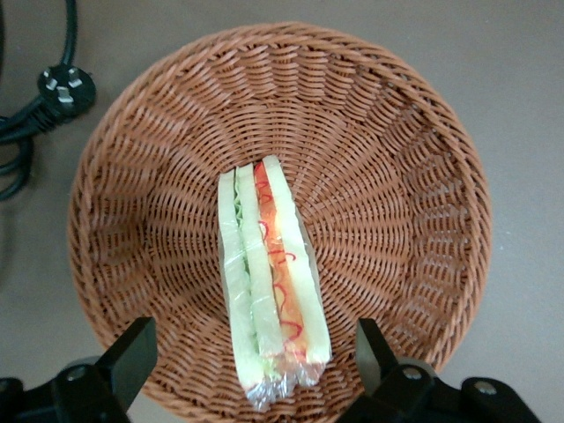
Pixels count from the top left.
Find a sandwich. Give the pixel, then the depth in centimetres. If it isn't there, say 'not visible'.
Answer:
x=269, y=292, 19 cm
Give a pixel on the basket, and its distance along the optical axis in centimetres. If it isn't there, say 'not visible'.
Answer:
x=397, y=176, 27 cm
